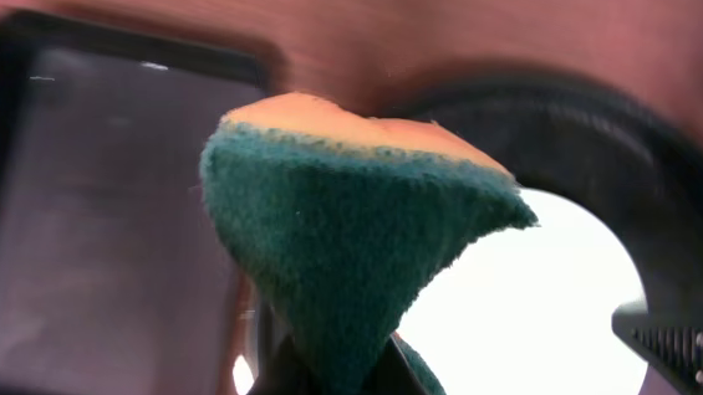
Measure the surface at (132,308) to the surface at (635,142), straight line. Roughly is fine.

About 0.37 meters apart.

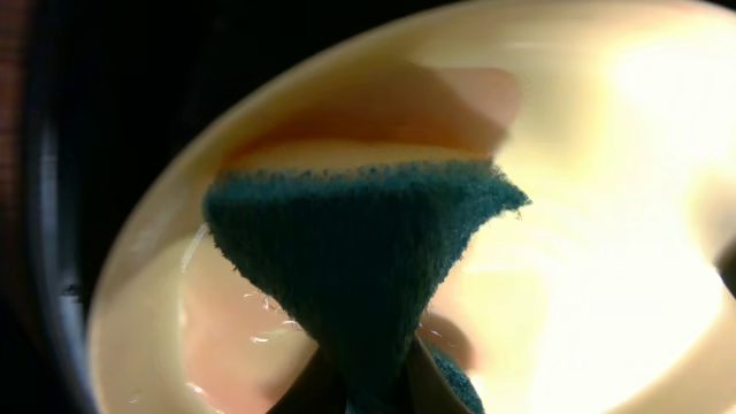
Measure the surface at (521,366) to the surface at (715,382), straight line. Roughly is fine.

About 0.07 meters apart.

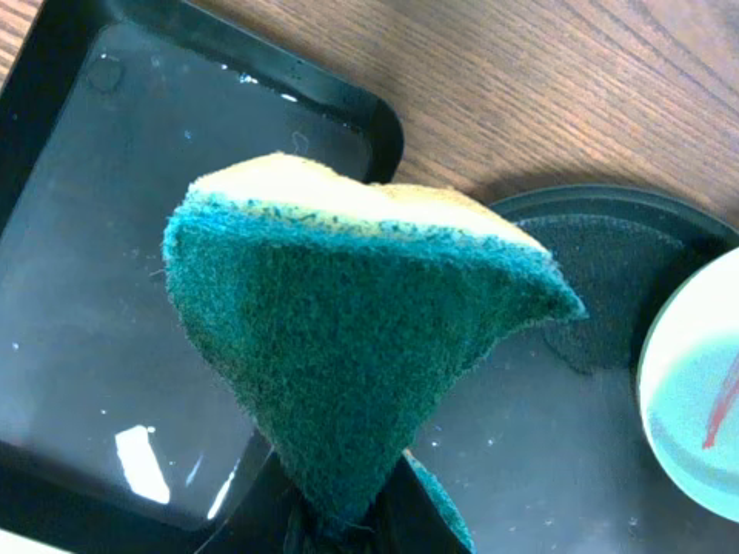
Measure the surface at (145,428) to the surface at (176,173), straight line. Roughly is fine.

About 0.15 meters apart.

